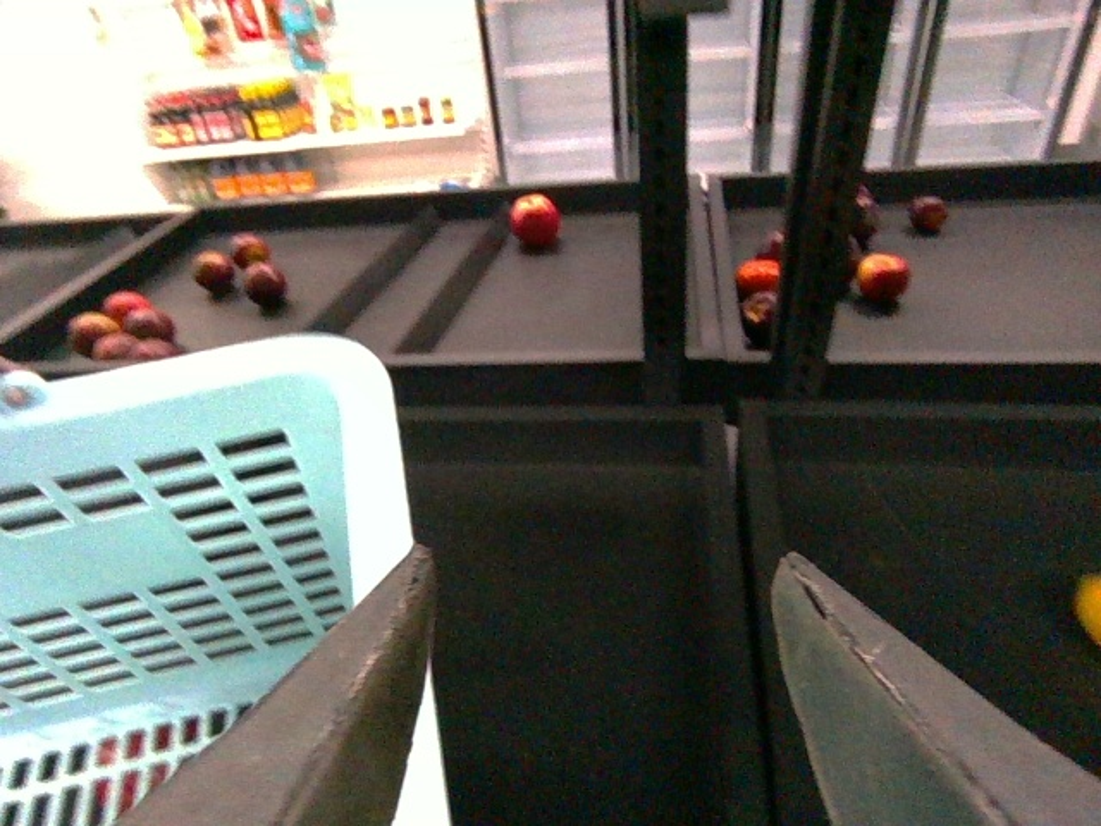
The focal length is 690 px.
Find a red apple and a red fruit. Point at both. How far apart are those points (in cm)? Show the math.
Red apple: pixel (90, 327), depth ≈ 115.9 cm
Red fruit: pixel (537, 219), depth ≈ 137.8 cm
Offset in the image plane ≈ 79.9 cm
Depth offset = 137.8 - 115.9 = 21.9 cm
Straight-line distance = √(offset in the image plane² + depth offset²) = √(79.9² + 21.9²) = 82.8 cm
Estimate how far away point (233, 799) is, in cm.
5.7
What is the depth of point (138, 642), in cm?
33.4
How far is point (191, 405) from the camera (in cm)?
25.0
